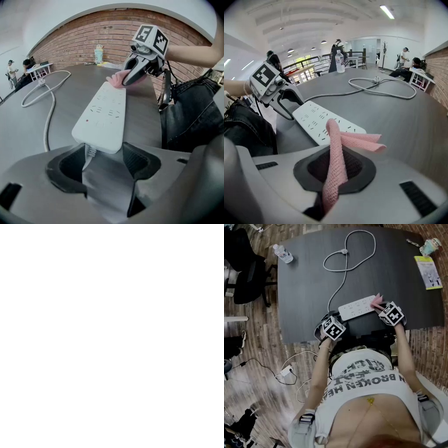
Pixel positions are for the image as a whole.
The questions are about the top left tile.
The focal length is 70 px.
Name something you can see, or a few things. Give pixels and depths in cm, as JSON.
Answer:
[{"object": "cloth", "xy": [115, 79], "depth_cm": 20.1}]

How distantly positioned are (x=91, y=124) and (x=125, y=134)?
0.07 m

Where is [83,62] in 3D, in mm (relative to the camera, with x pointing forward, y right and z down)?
(829, -422, -775)

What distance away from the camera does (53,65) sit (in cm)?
108.2

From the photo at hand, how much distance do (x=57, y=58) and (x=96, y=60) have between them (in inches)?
46.31

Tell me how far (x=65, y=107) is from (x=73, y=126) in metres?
0.07

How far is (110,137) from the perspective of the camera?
101mm

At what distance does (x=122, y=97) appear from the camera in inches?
7.11

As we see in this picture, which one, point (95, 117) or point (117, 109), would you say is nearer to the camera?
point (95, 117)

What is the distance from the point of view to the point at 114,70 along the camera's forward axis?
512mm

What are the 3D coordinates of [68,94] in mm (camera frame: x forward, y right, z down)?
(205, -158, -63)

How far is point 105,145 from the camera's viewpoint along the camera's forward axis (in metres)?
0.09

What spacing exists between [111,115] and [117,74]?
0.12 meters

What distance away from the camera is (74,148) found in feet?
0.21

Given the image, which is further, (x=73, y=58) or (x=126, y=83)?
(x=73, y=58)

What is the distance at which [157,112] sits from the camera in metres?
0.21

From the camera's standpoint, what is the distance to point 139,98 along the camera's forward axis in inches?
9.72

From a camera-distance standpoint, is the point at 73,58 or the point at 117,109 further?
the point at 73,58
